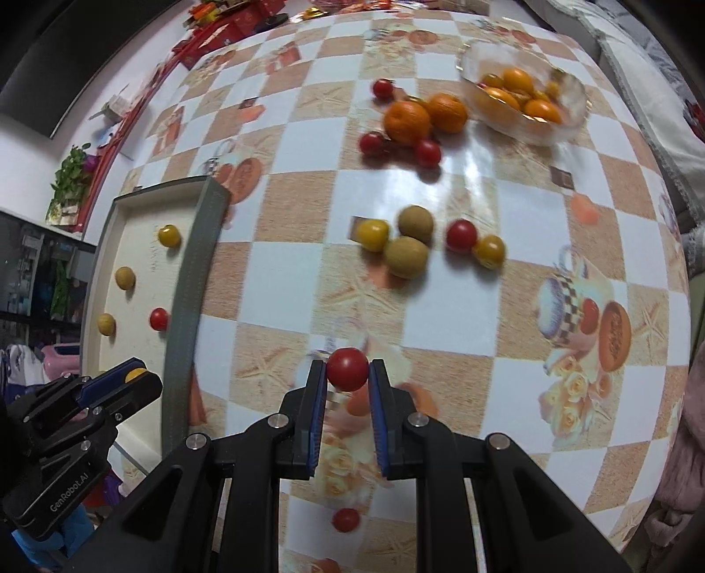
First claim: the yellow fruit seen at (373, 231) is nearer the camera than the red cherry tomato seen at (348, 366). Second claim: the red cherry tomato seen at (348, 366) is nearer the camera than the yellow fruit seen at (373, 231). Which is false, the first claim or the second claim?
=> the first claim
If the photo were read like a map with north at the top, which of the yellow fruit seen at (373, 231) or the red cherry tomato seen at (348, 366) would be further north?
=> the yellow fruit
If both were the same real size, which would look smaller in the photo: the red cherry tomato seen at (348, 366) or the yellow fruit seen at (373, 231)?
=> the yellow fruit
